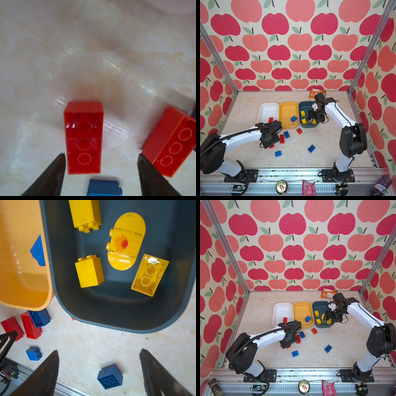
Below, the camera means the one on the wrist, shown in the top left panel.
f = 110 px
if the hand moves 2 cm straight ahead, does it still fall short of the red brick near (x=84, y=137)
(Y/N) Answer: N.
how much to move the arm left or right and up or down so it lines up with the small blue brick near (x=103, y=188)
Measure in centimeters. Answer: Right by 0.4 cm; down by 7.0 cm.
Along the tool's pointing axis, how far past the tip is the small blue brick near (x=103, y=188)? Measure in centimeters. Answer: 1.3 cm.
To center the gripper's aim on the red brick near (x=84, y=137), which vertical direction in the camera picture? Answer: Up.
Which side would I find the red brick near (x=84, y=137) on relative to my fingers, left or right? Answer: Left.
